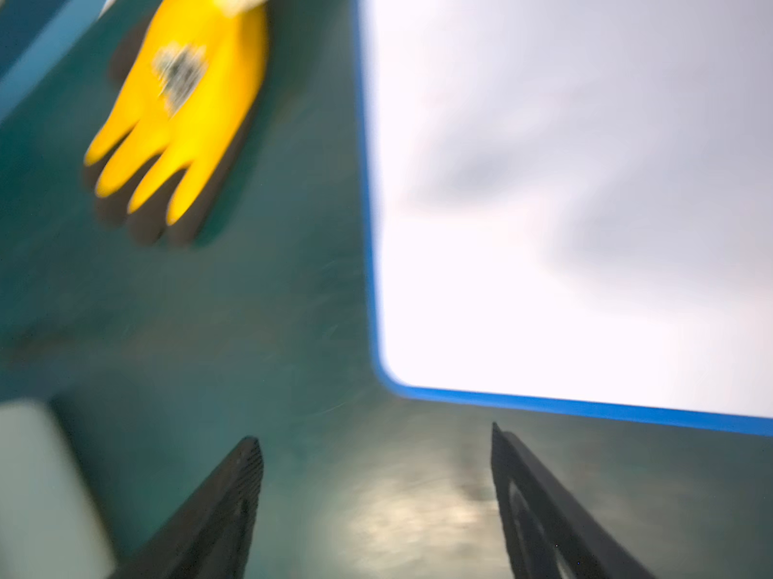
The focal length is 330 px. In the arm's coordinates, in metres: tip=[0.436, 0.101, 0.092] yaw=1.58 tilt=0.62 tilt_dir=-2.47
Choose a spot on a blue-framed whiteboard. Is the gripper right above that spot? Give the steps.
Blue-framed whiteboard: pixel (598, 149)
Going straight down, the gripper lands at: (432, 380)
Gap right in the image ≈ 0.072 m
Gap up in the image ≈ 0.103 m
Image right, in the arm's axes = (cos(yaw), sin(yaw)) = (cos(1.58), sin(1.58)) = (-0.009, 1.000)
Image up, in the arm's axes = (-sin(yaw), cos(yaw)) = (-1.000, -0.009)
Move = gap right × image right + gap up × image up = 0.072 × (-0.009, 1.000) + 0.103 × (-1.000, -0.009) = (-0.104, 0.071) m
Target = tip + move = (0.436, 0.101) + (-0.104, 0.071) = (0.332, 0.172) m
Length of the move = √((-0.104)² + 0.071²) = 0.126 m
Lined up (within 0.02 m)? 0.126 ≥ 0.02, so no
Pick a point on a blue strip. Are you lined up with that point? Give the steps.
Blue strip: pixel (627, 413)
Going straight down, the gripper lands at: (432, 380)
Gap right in the image ≈ 0.083 m
Gap up in the image ≈ -0.003 m
Image right, in the arm's axes = (cos(yaw), sin(yaw)) = (cos(1.58), sin(1.58)) = (-0.009, 1.000)
Image up, in the arm's axes = (-sin(yaw), cos(yaw)) = (-1.000, -0.009)
Move = gap right × image right + gap up × image up = 0.083 × (-0.009, 1.000) + (-0.003) × (-1.000, -0.009) = (0.002, 0.083) m
Target = tip + move = (0.436, 0.101) + (0.002, 0.083) = (0.438, 0.184) m
Length of the move = √(0.002² + 0.083²) = 0.083 m
Lined up (within 0.02 m)? 0.083 ≥ 0.02, so no
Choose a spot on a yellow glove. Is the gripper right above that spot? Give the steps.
Yellow glove: pixel (164, 149)
Going straight down, the gripper lands at: (432, 380)
Gap right in the image ≈ -0.173 m
Gap up in the image ≈ 0.129 m
Image right, in the arm's axes = (cos(yaw), sin(yaw)) = (cos(1.58), sin(1.58)) = (-0.009, 1.000)
Image up, in the arm's axes = (-sin(yaw), cos(yaw)) = (-1.000, -0.009)
Move = gap right × image right + gap up × image up = -0.173 × (-0.009, 1.000) + 0.129 × (-1.000, -0.009) = (-0.127, -0.174) m
Target = tip + move = (0.436, 0.101) + (-0.127, -0.174) = (0.309, -0.073) m
Length of the move = √((-0.127)² + (-0.174)²) = 0.215 m
Lined up (within 0.02 m)? 0.215 ≥ 0.02, so no
